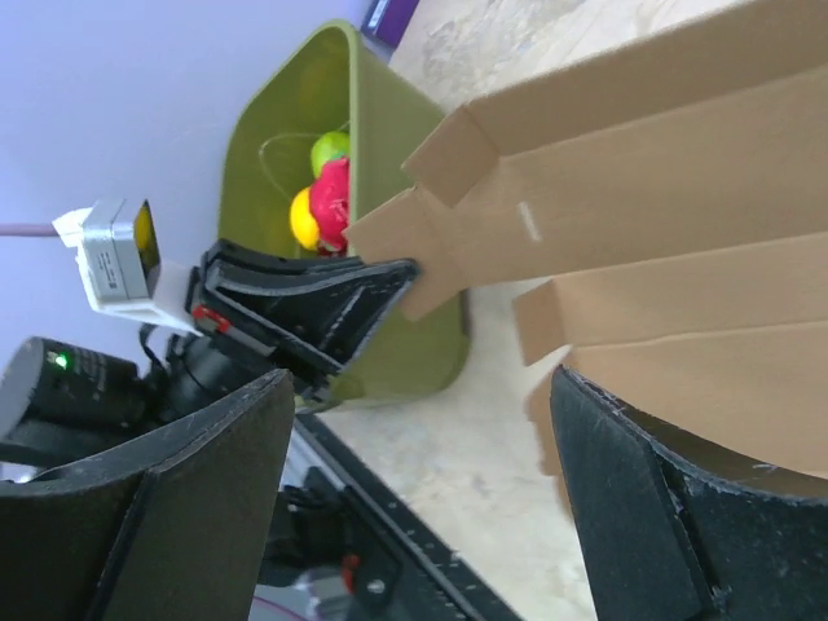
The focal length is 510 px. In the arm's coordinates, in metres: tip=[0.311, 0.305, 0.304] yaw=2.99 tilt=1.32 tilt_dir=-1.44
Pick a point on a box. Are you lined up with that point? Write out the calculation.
Box: at (648, 175)
Going straight down, the gripper lands at: (735, 439)
Error right in the picture: about 0.028 m (measured parallel to the ground, though from here the point appears left of the landing spot)
Error up in the picture: about 0.115 m
Picture right, in the arm's axes = (cos(yaw), sin(yaw)) = (cos(2.99), sin(2.99)) = (-0.989, 0.151)
Picture up, in the arm's axes = (-sin(yaw), cos(yaw)) = (-0.151, -0.989)
Move = error right * picture right + error up * picture up = 0.028 * (-0.989, 0.151) + 0.115 * (-0.151, -0.989) = (-0.045, -0.110) m
Goal = tip + move = (0.311, 0.305) + (-0.045, -0.110) = (0.266, 0.195) m
Length of the move = sqrt((-0.045)^2 + (-0.110)^2) = 0.119 m
Lined up (within 0.02 m)? 0.119 >= 0.02, so no
